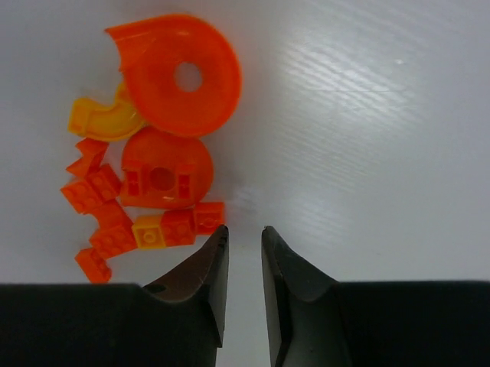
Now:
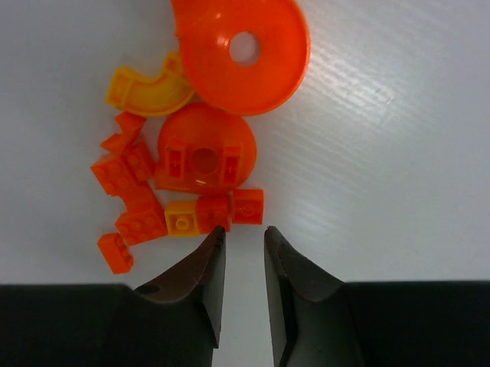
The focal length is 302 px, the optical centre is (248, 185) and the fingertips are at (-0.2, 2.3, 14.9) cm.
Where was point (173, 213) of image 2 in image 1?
[141, 228]
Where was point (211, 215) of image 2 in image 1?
[175, 228]
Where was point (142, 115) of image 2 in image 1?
[103, 140]
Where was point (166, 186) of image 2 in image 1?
[132, 203]
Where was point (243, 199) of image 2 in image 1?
[203, 212]
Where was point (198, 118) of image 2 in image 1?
[154, 139]
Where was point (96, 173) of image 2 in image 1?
[65, 194]
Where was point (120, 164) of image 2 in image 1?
[86, 186]
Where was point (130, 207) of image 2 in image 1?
[102, 223]
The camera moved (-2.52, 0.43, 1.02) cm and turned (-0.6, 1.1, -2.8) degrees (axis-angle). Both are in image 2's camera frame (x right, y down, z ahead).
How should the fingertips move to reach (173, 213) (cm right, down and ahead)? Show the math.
Same point in image 1: (141, 228)
Lens distortion: small
With the camera's turn undone = (141, 228) rotated by (0.6, -1.1, 2.8) degrees = (133, 220)
Shift in x = 133 - 173 = -40 px
Pixels from centre = 133 - 248 = -115 px
Depth = (focal length * move right - pixels from centre * move ahead) / shift = (302 * (-2.52) - (-115) * 1.02) / (-40) = (-761.04 - (-117.3)) / (-40) = -643.74 / (-40) = 16.1 cm
Right of the camera = (x - centre x) * depth / focal length = (173 - 248) * 16.1 / 302 = -4.0 cm
Down from the camera = (y - centre y) * depth / focal length = (213 - 185) * 16.1 / 302 = 1.5 cm
Offset = (right, down, depth) - fingertips = (-4.0, 1.5, 16.1) - (-0.2, 2.3, 14.9) = (-3.8, -0.8, 1.2) cm
Between the fingers? maybe
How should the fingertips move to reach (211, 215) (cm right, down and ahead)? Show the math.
Same point in image 1: (175, 228)
Lens distortion: small
With the camera's turn undone = (175, 228) rotated by (0.6, -1.1, 2.8) degrees = (167, 221)
Shift in x = 167 - 211 = -44 px
Pixels from centre = 167 - 248 = -81 px
Depth = (focal length * move right - pixels from centre * move ahead) / shift = (302 * (-2.52) - (-81) * 1.02) / (-44) = (-761.04 - (-82.62)) / (-44) = -678.42 / (-44) = 15.4 cm
Right of the camera = (x - centre x) * depth / focal length = (211 - 248) * 15.4 / 302 = -1.9 cm
Down from the camera = (y - centre y) * depth / focal length = (215 - 185) * 15.4 / 302 = 1.5 cm
Offset = (right, down, depth) - fingertips = (-1.9, 1.5, 15.4) - (-0.2, 2.3, 14.9) = (-1.7, -0.8, 0.5) cm
Between the fingers? maybe
